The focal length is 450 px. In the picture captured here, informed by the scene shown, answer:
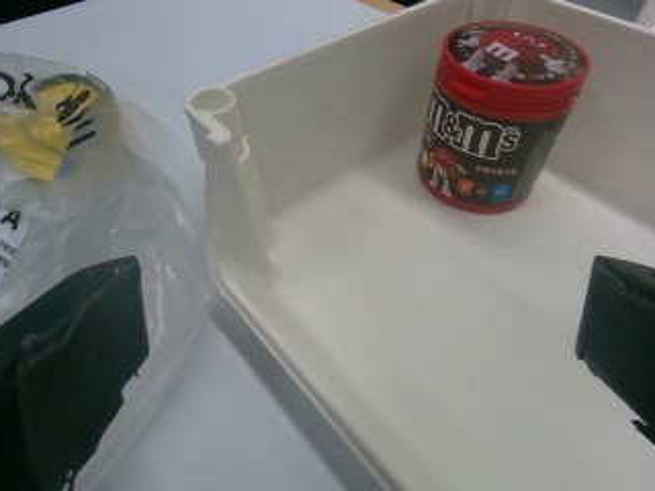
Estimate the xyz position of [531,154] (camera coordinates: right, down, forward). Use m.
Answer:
(0.094, -0.042, 0.205)

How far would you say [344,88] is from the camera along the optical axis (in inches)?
8.41

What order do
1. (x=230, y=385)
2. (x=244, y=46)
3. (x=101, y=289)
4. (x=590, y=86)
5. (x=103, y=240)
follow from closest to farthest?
(x=101, y=289), (x=103, y=240), (x=230, y=385), (x=590, y=86), (x=244, y=46)

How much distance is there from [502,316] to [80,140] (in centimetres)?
20.3

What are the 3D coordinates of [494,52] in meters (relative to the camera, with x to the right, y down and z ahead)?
(0.073, -0.084, 0.194)

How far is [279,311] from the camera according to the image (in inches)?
7.71

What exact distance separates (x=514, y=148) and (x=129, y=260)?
0.586 ft

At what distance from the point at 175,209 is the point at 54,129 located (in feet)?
0.505

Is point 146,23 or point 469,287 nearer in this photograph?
point 469,287

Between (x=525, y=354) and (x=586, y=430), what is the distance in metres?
0.034

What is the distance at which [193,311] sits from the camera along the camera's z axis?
15.3 centimetres

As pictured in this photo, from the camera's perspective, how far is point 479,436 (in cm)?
16.5

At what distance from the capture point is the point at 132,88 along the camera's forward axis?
1.051 feet

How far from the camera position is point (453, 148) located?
213 mm

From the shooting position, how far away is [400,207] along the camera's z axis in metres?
0.238

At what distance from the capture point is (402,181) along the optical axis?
0.821 ft

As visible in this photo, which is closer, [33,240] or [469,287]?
[33,240]
